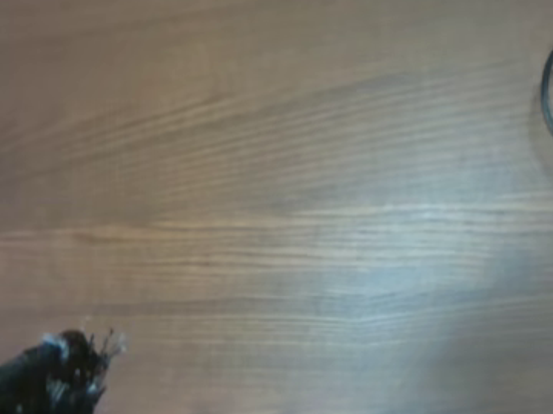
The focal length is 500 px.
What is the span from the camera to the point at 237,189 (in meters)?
0.463

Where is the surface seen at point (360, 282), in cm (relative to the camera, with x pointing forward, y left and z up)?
(41.4, -7.1, -6.3)

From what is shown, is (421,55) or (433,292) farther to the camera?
(421,55)

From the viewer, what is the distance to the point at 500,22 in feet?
1.328

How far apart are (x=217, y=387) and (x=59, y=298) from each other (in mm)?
179

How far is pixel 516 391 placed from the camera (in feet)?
1.188

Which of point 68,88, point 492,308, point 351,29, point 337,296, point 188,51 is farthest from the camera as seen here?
point 68,88

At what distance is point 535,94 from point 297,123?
0.684ft

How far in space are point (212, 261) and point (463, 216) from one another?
0.728ft

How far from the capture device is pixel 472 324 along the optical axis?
0.380m

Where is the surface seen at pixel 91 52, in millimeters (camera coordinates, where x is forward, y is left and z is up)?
(542, 190, 161)

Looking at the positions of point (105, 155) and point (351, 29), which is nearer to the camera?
point (351, 29)

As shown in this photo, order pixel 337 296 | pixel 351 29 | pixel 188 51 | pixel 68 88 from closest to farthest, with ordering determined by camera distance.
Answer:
1. pixel 337 296
2. pixel 351 29
3. pixel 188 51
4. pixel 68 88

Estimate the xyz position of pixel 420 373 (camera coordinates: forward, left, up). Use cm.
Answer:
(38.8, -11.4, -13.1)

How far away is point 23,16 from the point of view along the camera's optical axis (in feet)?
1.902

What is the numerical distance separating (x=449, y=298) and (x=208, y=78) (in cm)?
30.2

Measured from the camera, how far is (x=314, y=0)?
1.531ft

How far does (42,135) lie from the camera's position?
1.786 feet

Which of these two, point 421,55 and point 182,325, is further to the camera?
point 182,325

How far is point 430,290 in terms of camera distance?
0.394 metres

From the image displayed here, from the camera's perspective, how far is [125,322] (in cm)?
48.0

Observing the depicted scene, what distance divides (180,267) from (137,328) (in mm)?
66

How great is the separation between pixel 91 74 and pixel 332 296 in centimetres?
33.8
